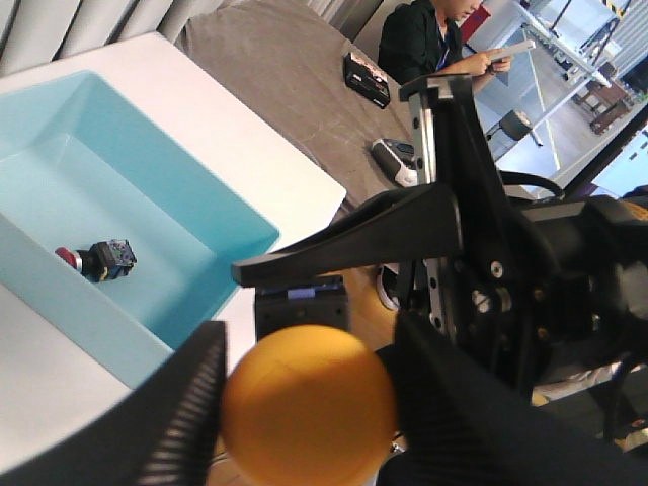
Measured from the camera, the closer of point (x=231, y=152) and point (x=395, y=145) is point (x=231, y=152).
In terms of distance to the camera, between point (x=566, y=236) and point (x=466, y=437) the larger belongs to point (x=566, y=236).
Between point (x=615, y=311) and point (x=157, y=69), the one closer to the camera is point (x=615, y=311).
